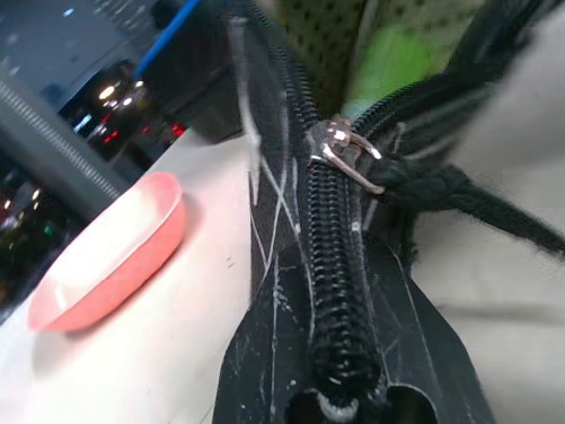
Which is the closer of the two, the spot at pixel [317, 329] or the spot at pixel [148, 303]?
A. the spot at pixel [317, 329]
B. the spot at pixel [148, 303]
A.
Which is the closer of the two, the spot at pixel [505, 284] or the spot at pixel [452, 378]?
A. the spot at pixel [452, 378]
B. the spot at pixel [505, 284]
A.
How far back from the lens is the spot at pixel [409, 166]?
A. 2.6 cm
B. 7.9 cm
C. 4.5 cm
B.
Check: the spot at pixel [358, 219] nearer than 3 cm to camera?
A. No
B. Yes
A.
